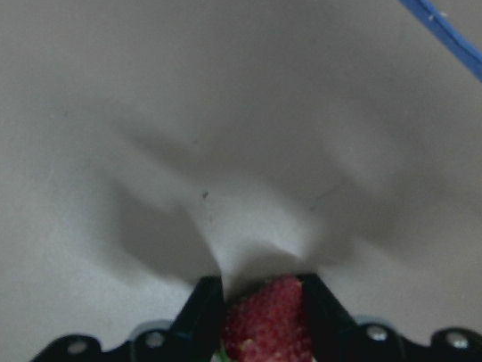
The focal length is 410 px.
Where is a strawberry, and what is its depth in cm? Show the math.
Pixel: (265, 330)
Edges: (226, 318), (305, 318)
Size in the image = 305 - 226 = 79 px
Real size ~ 2.5 cm
Depth = focal length * real size / size in the image = 410 * 2.5 / 79 = 13.0 cm
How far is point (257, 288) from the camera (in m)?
0.150
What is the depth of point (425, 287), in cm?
15.3
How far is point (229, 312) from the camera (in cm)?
14.2
